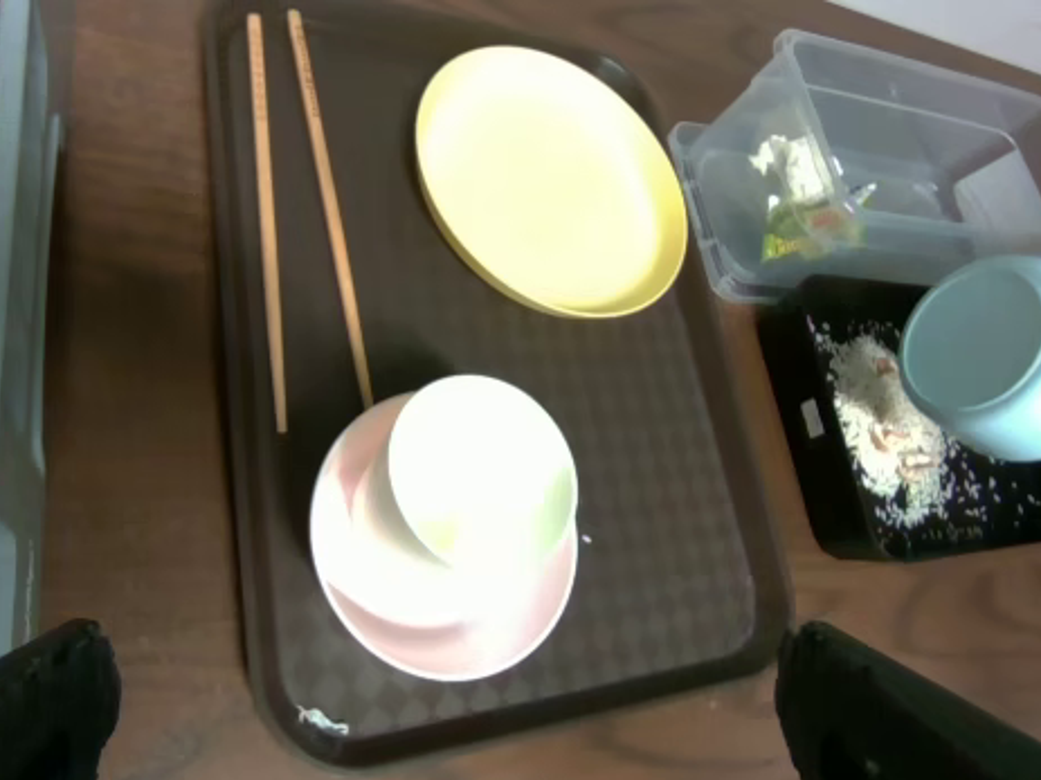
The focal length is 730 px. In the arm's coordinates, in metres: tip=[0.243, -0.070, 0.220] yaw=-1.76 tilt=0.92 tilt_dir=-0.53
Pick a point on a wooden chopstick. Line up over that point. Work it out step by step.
Wooden chopstick: pixel (313, 131)
Spot straight below the gripper: (205, 689)
Offset right in the picture ≈ 0.019 m
Offset up in the picture ≈ 0.279 m
Picture right, in the arm's axes = (cos(yaw), sin(yaw)) = (cos(-1.76), sin(-1.76)) = (-0.188, -0.982)
Picture up, in the arm's axes = (-sin(yaw), cos(yaw)) = (0.982, -0.188)
Move = offset right × picture right + offset up × picture up = 0.019 × (-0.188, -0.982) + 0.279 × (0.982, -0.188) = (0.270, -0.071) m
Goal = tip + move = (0.243, -0.070) + (0.270, -0.071) = (0.513, -0.141) m
Length of the move = √(0.270² + (-0.071)²) = 0.279 m
Already lined up (within 0.02 m)? 0.279 ≥ 0.02, so no
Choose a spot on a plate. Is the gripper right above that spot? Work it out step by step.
Plate: pixel (549, 176)
Spot straight below the gripper: (205, 689)
Offset right in the picture ≈ 0.166 m
Offset up in the picture ≈ 0.299 m
Picture right, in the arm's axes = (cos(yaw), sin(yaw)) = (cos(-1.76), sin(-1.76)) = (-0.188, -0.982)
Picture up, in the arm's axes = (-sin(yaw), cos(yaw)) = (0.982, -0.188)
Move = offset right × picture right + offset up × picture up = 0.166 × (-0.188, -0.982) + 0.299 × (0.982, -0.188) = (0.262, -0.219) m
Goal = tip + move = (0.243, -0.070) + (0.262, -0.219) = (0.505, -0.289) m
Length of the move = √(0.262² + (-0.219)²) = 0.341 m
Lined up (within 0.02 m)? 0.341 ≥ 0.02, so no
